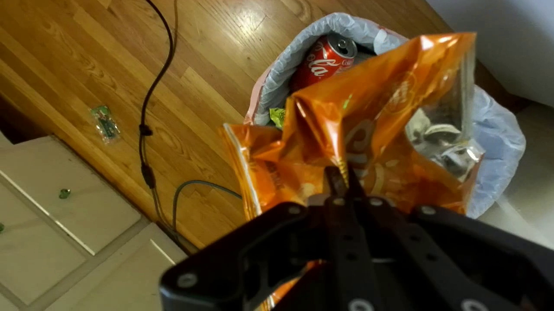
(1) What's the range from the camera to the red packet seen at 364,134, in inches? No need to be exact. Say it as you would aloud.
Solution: Six inches
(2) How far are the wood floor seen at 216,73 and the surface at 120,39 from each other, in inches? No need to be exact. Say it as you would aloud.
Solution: Fourteen inches
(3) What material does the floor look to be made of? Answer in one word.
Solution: Wood
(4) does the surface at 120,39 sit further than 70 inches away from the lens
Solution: No
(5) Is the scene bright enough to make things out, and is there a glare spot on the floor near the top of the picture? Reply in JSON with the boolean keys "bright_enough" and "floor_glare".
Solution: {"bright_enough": true, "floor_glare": true}
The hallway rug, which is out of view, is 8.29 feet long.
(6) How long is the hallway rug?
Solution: The hallway rug is 8.29 feet long.
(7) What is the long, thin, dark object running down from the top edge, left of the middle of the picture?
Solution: It is a black cable.
